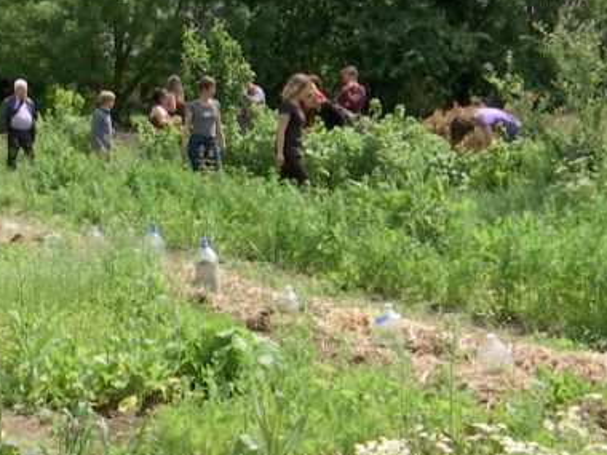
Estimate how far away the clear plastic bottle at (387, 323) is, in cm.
540.2
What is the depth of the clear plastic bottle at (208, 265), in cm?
653.5
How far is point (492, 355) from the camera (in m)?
4.96
